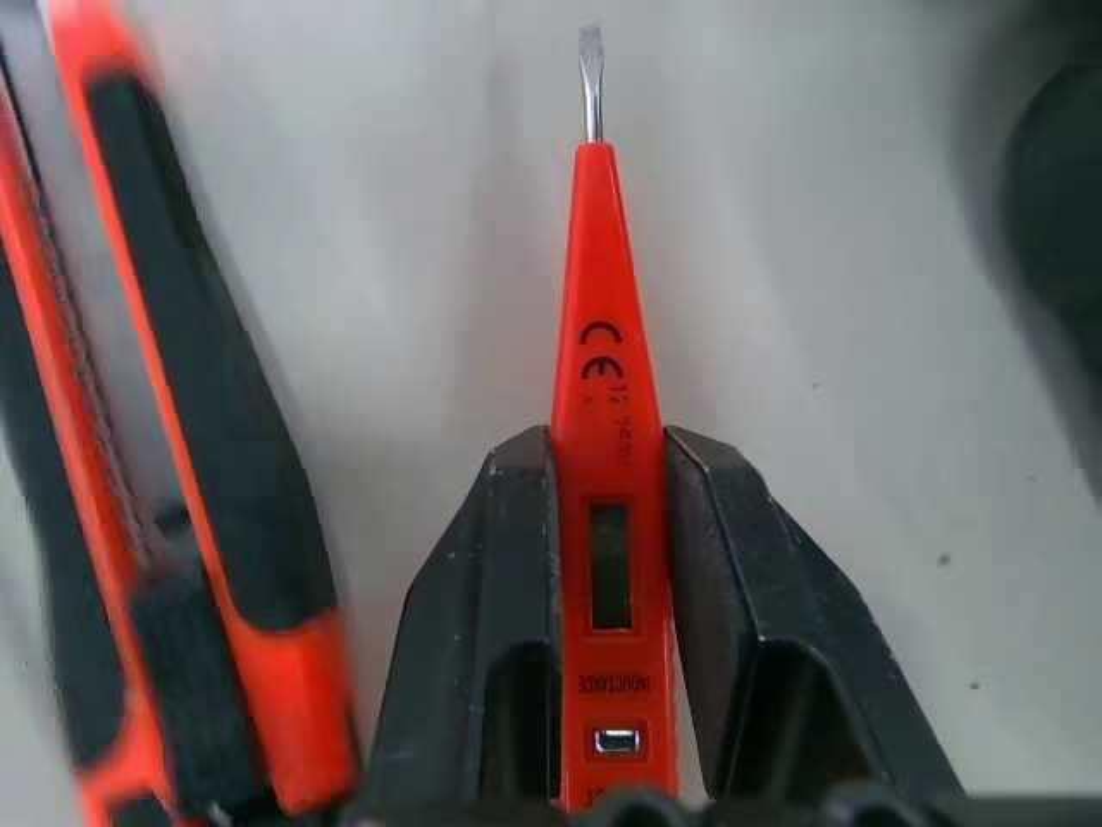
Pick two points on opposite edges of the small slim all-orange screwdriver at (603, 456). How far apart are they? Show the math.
True span ≈ 1.4 cm
Edge pixels: (555, 458), (664, 455)
Apparent span = sqrt((664 - 555)^2 + (458 - 455)^2) = 109 px
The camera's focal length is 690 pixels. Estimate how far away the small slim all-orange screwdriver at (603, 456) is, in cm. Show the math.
Depth = focal length * true span / apparent span = 690 * 1.4 / 109 = 8.9 cm
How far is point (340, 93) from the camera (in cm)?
10.5
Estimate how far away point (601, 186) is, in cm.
9.2
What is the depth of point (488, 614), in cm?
6.3
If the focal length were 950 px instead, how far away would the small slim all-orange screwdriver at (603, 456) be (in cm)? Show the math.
Depth = focal length * true span / apparent span = 950 * 1.4 / 109 = 12.2 cm
